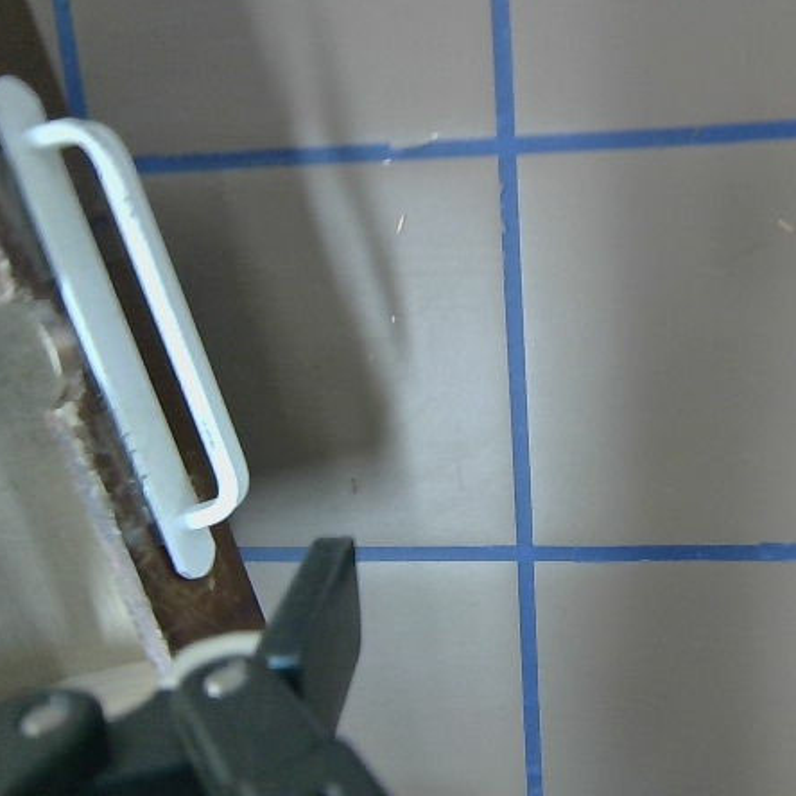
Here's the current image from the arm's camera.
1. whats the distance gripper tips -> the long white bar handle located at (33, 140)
Estimated at 26.8 cm.
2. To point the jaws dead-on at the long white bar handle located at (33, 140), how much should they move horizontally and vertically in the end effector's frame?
Move 19.4 cm left and 8.7 cm up.
